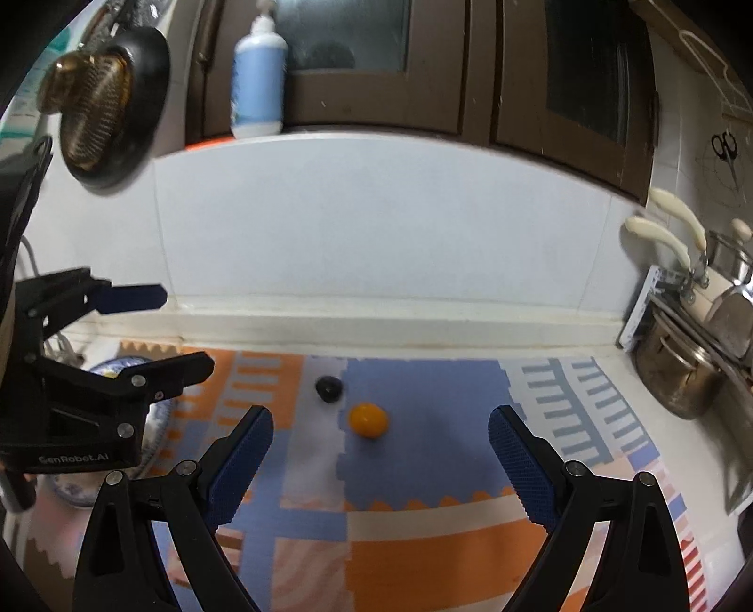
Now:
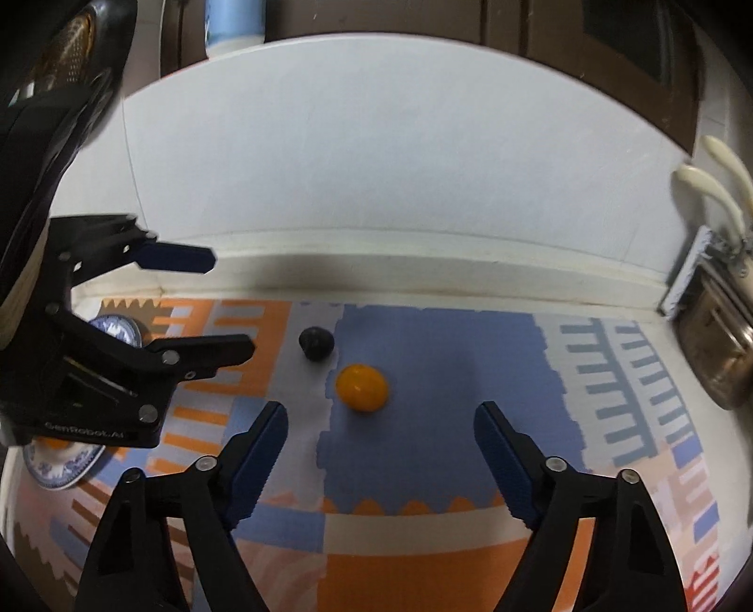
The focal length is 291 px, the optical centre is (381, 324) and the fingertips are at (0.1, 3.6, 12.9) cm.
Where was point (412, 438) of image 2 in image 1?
[408, 455]
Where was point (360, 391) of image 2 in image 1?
[367, 422]
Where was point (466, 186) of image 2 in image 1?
[444, 261]
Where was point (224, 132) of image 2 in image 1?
[249, 209]
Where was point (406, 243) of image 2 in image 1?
[397, 308]
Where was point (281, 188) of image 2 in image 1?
[297, 261]
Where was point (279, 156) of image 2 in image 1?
[296, 235]
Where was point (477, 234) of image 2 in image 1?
[452, 298]
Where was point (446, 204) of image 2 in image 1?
[428, 276]
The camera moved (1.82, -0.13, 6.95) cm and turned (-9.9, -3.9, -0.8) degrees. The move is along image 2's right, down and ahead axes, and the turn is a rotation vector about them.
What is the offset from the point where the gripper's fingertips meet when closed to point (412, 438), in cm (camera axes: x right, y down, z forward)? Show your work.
In image 1: (408, 455)
Lens distortion: too large to triangulate
Estimated depth ≈ 17.9 cm
Right of the camera ≈ 2.0 cm
Down from the camera ≈ 7.5 cm
Offset = (right, down, depth) - fingertips = (2.0, 7.5, 17.9) - (0.1, 3.6, 12.9) = (1.9, 3.9, 5.0) cm
Between the fingers? no
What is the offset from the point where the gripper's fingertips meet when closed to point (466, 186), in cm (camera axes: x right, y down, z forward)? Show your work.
In image 1: (444, 261)
Lens distortion: too large to triangulate
Estimated depth ≈ 23.1 cm
Right of the camera ≈ 7.6 cm
Down from the camera ≈ -12.3 cm
Offset = (right, down, depth) - fingertips = (7.6, -12.3, 23.1) - (0.1, 3.6, 12.9) = (7.5, -15.9, 10.2) cm
Between the fingers? no
